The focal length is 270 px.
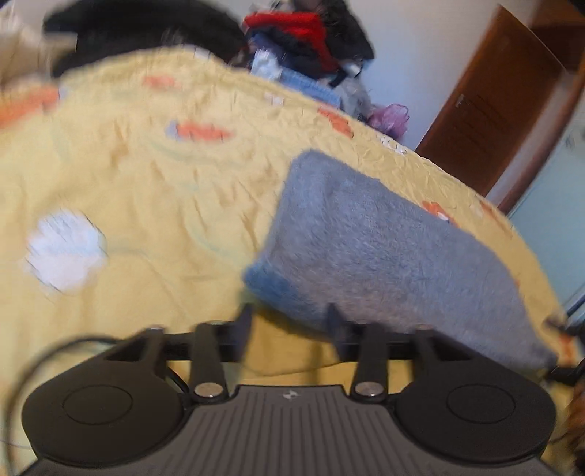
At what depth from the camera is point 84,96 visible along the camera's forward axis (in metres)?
0.278

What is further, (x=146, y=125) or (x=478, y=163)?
(x=478, y=163)

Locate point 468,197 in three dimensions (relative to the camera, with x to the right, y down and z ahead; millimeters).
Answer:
(548, -140, 702)

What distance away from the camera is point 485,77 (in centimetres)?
162.6

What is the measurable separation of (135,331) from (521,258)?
880 mm

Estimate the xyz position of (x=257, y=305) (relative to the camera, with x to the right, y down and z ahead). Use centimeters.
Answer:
(-2.2, 4.2, 18.0)

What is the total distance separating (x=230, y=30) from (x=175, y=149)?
69.4cm

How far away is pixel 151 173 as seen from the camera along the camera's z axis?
0.226 meters

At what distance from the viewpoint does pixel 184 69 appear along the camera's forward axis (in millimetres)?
470

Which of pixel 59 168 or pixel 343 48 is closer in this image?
pixel 59 168

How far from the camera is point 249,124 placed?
0.388 meters

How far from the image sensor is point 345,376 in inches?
6.54

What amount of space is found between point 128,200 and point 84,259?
0.067m

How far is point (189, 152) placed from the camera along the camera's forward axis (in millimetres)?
273

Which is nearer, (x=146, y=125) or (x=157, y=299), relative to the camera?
(x=157, y=299)

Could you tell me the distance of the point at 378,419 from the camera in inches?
1.92

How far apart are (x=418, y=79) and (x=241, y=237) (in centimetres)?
249.7
